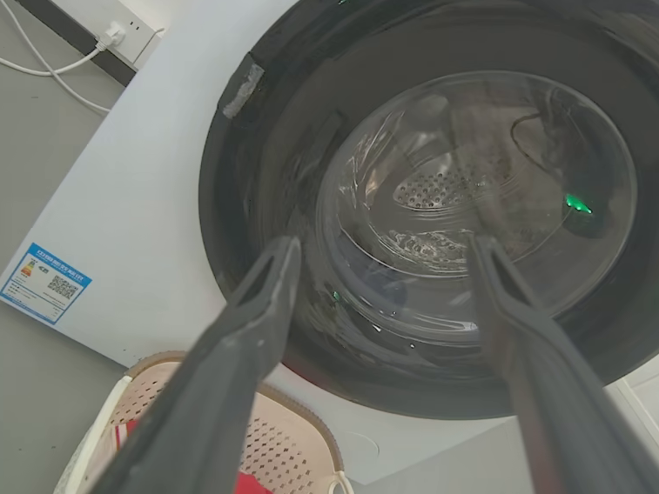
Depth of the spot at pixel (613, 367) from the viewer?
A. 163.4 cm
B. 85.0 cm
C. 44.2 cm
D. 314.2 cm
C. 44.2 cm
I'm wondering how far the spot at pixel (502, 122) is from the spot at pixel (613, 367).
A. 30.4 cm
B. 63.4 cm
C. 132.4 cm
A. 30.4 cm
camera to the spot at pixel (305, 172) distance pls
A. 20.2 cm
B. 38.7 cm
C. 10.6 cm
B. 38.7 cm
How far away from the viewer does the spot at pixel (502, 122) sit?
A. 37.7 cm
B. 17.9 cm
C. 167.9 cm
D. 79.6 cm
A. 37.7 cm
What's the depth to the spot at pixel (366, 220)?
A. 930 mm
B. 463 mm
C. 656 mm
B. 463 mm
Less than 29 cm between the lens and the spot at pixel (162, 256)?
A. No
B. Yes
A. No
